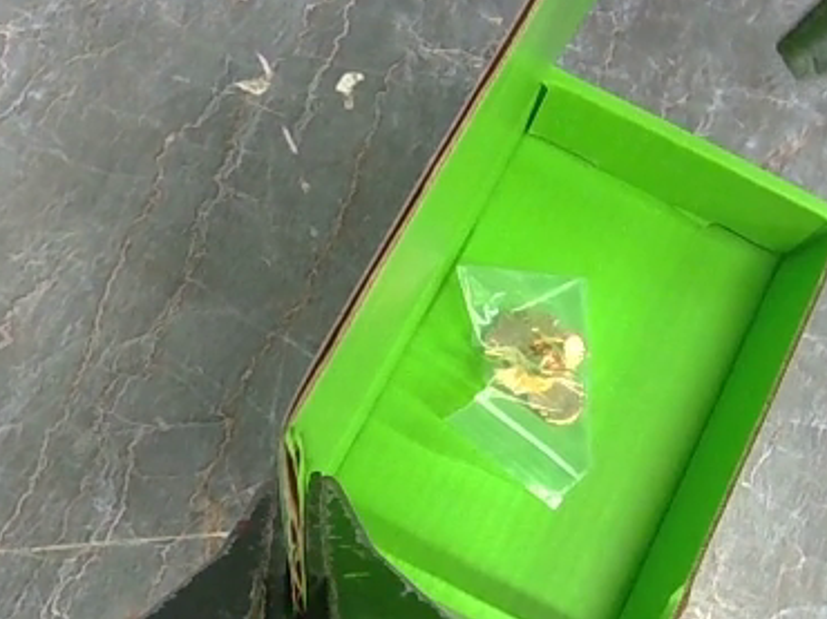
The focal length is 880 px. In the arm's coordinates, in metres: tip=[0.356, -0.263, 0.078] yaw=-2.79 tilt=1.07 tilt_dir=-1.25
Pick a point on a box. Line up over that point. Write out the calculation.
Box: pixel (702, 253)
Where the gripper would land: (285, 523)
Offset right in the image ≈ 0.110 m
Offset up in the image ≈ 0.071 m
Image right, in the arm's axes = (cos(yaw), sin(yaw)) = (cos(-2.79), sin(-2.79)) = (-0.939, -0.344)
Image up, in the arm's axes = (-sin(yaw), cos(yaw)) = (0.344, -0.939)
Move = offset right · image right + offset up · image up = 0.110 · (-0.939, -0.344) + 0.071 · (0.344, -0.939) = (-0.079, -0.105) m
Goal = tip + move = (0.356, -0.263) + (-0.079, -0.105) = (0.277, -0.368) m
Length of the move = √((-0.079)² + (-0.105)²) = 0.131 m
Lined up before moving (within 0.02 m)? 0.131 ≥ 0.02, so no
